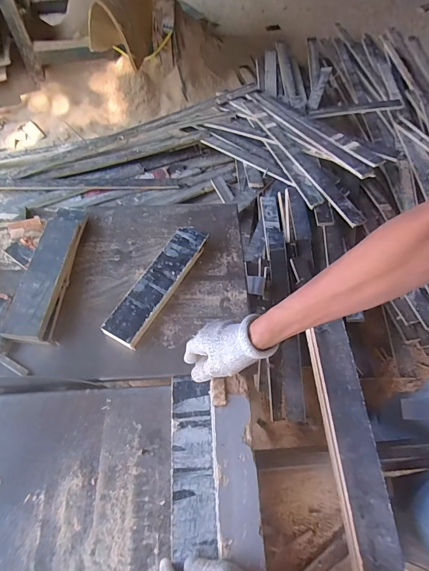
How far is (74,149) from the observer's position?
1598 mm

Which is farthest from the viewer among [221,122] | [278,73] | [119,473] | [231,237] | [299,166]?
[278,73]

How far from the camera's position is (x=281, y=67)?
202.3cm

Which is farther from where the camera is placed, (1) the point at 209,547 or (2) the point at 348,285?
(1) the point at 209,547

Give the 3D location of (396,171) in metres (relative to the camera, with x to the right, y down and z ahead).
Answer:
(0.974, -0.610, 1.831)

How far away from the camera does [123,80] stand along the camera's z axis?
1.819 m

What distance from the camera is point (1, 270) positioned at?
65.6 centimetres

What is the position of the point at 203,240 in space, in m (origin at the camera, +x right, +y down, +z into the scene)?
(-0.021, -0.089, 0.679)

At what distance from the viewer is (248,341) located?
43.9 cm

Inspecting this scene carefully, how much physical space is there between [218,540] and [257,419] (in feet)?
2.491

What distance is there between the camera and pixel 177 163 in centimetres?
174.2

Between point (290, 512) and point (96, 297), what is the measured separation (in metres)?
0.499

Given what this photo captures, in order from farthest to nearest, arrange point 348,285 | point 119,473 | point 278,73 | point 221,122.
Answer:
point 278,73 → point 221,122 → point 119,473 → point 348,285

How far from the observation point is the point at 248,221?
4.967ft

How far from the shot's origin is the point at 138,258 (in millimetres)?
692

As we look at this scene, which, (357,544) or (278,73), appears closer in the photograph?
(357,544)

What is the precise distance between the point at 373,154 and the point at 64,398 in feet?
4.971

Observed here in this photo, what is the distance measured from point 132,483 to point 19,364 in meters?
0.265

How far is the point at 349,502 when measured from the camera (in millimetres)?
520

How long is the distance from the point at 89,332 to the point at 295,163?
1.242 m

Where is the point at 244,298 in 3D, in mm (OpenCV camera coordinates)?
(58, 25, 666)

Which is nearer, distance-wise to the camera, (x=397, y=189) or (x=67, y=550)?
(x=67, y=550)

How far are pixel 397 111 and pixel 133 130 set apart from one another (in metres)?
1.397
